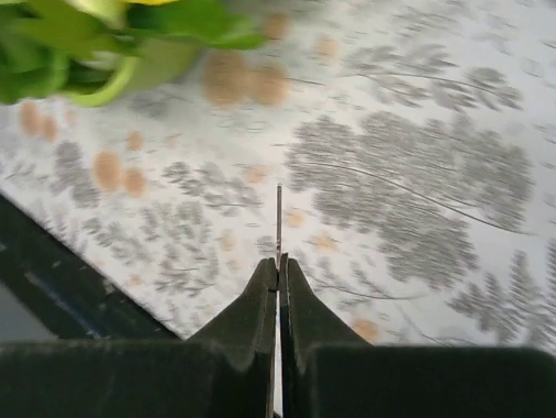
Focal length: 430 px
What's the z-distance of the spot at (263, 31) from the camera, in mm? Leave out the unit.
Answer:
306
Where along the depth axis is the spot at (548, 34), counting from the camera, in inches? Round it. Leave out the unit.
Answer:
8
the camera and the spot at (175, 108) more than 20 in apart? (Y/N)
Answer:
N
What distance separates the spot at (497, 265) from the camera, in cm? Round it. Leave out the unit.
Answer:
24
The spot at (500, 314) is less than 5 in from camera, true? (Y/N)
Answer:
N
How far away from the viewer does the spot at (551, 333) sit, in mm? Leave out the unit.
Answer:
233
